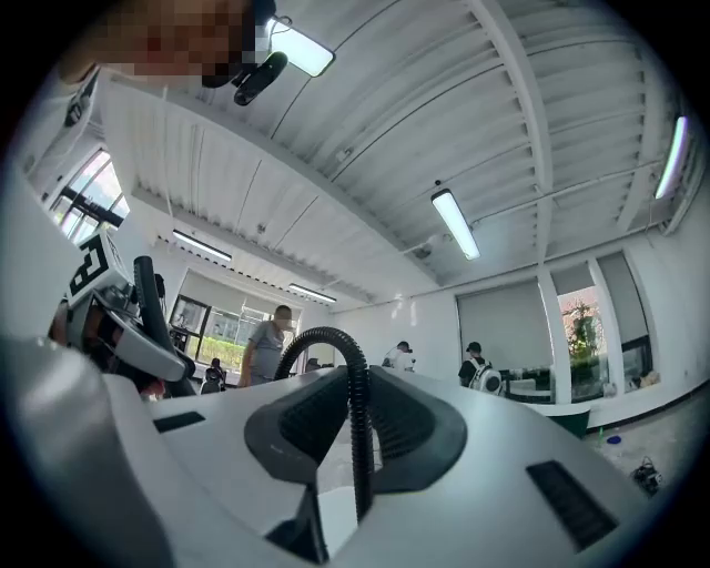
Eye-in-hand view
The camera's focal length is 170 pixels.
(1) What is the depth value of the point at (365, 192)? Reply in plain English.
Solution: About 1.65 m.
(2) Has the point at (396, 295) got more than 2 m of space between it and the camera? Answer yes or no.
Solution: Yes.
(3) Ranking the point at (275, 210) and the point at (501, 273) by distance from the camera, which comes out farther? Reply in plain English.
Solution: I think the point at (501, 273).
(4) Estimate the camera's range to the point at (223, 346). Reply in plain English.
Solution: Its depth is about 3.48 m.
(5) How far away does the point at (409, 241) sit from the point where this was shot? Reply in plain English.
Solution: Around 2.31 m.
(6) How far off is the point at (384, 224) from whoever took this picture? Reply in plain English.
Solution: Roughly 2.07 m.
